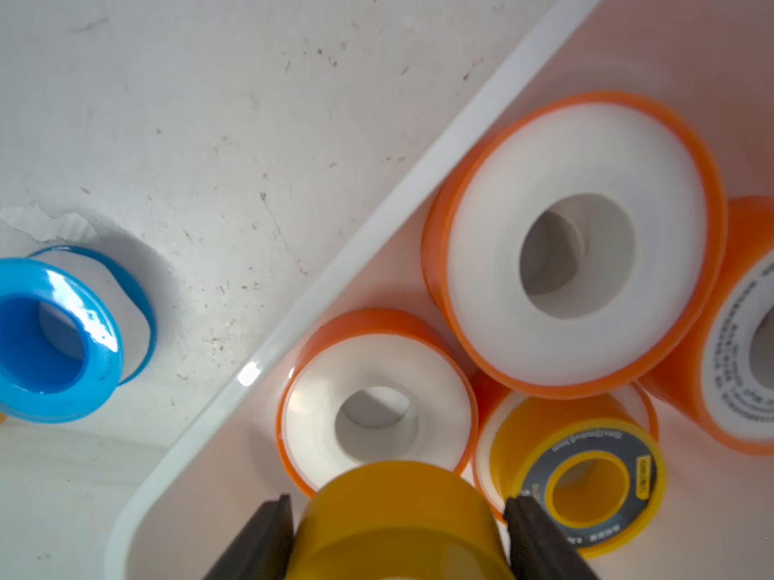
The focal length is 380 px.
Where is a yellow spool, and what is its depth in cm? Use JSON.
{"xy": [387, 549], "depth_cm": 7.9}
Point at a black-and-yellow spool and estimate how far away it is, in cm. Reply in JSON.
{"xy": [576, 456], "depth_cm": 12.4}
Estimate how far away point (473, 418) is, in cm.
13.7
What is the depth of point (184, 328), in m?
0.149
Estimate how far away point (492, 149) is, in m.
0.088
